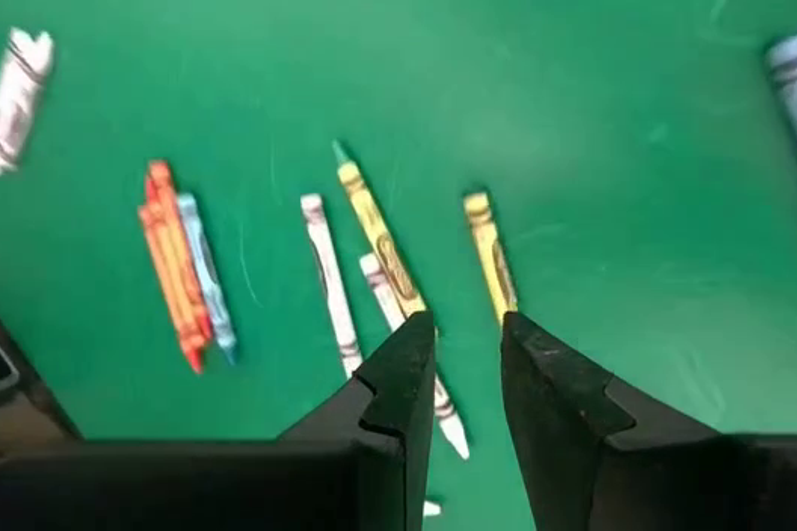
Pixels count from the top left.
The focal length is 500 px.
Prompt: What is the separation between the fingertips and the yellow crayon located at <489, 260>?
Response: about 2.9 in

